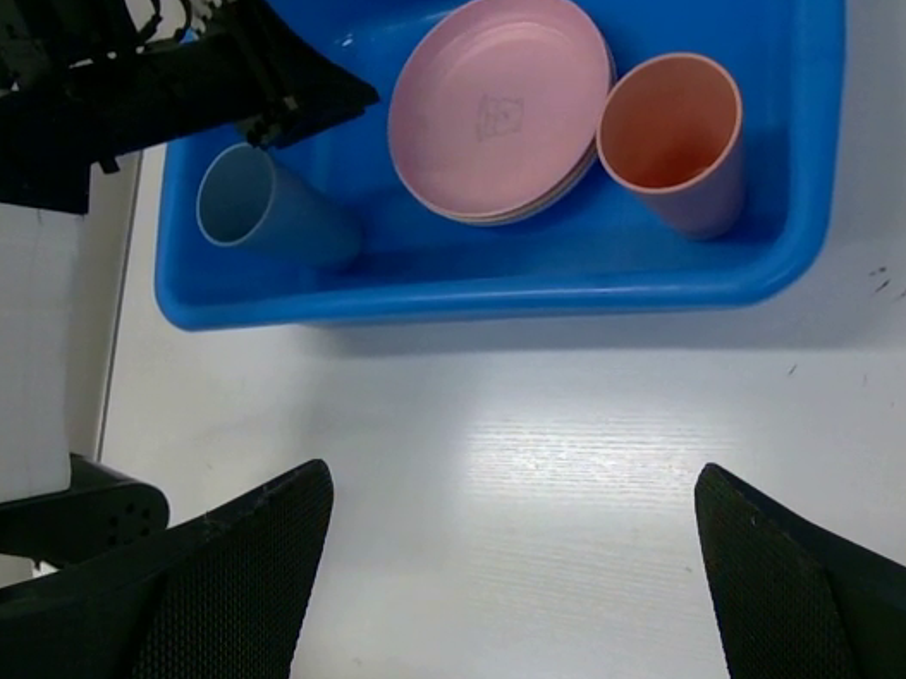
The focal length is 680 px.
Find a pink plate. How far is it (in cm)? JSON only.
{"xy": [501, 91], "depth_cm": 58.9}
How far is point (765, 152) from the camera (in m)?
0.496
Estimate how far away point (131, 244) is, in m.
0.806
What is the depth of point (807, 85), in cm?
35.1
